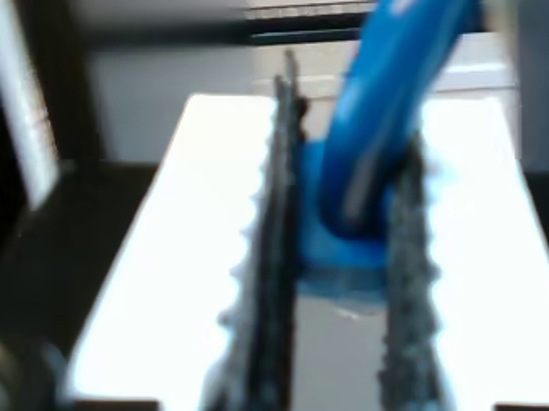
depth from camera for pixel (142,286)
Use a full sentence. From the lens, pixel (142,286) is about 0.077 m away.
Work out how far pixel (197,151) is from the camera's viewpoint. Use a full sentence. In camera coordinates, pixel (197,151) has a depth of 0.095 m.
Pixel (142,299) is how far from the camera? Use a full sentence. From the viewpoint of this photo, pixel (142,299) is 0.075 m away.
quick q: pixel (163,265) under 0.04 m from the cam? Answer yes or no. No.
